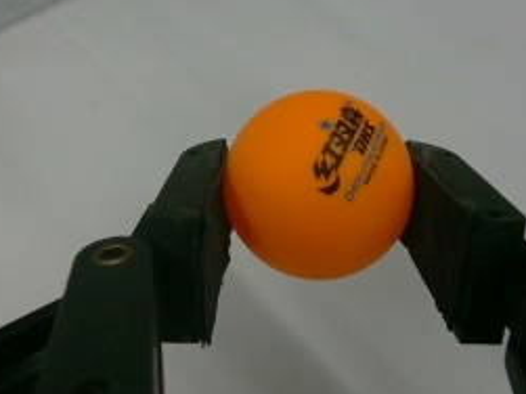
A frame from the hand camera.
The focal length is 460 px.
**Question:** Looking at the picture, what's the actual width of the orange ball?
**Answer:** About 35 millimetres

